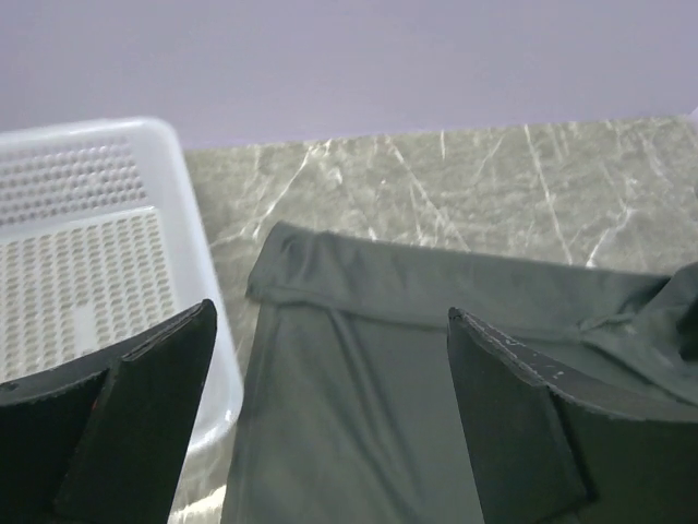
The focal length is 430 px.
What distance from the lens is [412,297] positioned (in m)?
0.49

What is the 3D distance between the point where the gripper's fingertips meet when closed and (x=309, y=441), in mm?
283

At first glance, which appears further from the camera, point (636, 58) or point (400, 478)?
point (636, 58)

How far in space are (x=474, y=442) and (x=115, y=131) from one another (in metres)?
0.46

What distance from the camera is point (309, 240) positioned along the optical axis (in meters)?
0.50

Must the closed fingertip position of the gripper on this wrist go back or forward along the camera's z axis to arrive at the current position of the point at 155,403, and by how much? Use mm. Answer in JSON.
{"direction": "back", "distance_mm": 45}

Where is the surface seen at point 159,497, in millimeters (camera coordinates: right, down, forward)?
(-48, 59, 108)

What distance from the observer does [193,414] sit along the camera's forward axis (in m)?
0.13

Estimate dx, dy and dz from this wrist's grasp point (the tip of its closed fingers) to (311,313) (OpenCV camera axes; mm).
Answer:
(-33, 35, 313)

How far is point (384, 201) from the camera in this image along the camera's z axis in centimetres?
56.4

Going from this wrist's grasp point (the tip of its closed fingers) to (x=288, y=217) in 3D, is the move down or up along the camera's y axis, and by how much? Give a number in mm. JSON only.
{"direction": "up", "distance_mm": 76}

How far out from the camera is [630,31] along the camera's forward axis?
59.8 centimetres

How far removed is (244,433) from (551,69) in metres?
0.63

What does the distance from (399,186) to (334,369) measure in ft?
0.90

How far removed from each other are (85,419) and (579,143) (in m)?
0.77

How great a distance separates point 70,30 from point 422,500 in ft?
1.89

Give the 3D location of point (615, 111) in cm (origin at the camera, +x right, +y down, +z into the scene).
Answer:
(46.1, -26.3, 72.6)

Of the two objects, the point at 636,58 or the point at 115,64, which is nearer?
the point at 115,64

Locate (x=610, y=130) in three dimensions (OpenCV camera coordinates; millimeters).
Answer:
(443, -227, 713)

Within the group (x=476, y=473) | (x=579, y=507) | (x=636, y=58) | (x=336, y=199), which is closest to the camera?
(x=579, y=507)

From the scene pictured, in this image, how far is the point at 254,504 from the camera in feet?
1.18

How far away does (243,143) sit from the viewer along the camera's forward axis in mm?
592

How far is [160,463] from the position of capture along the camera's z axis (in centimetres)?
10.8

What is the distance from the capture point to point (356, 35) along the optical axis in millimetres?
509

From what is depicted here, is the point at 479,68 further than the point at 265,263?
Yes

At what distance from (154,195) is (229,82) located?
0.17m

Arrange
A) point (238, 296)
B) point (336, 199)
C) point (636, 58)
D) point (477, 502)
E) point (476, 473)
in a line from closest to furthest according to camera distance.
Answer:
point (476, 473) → point (477, 502) → point (238, 296) → point (336, 199) → point (636, 58)
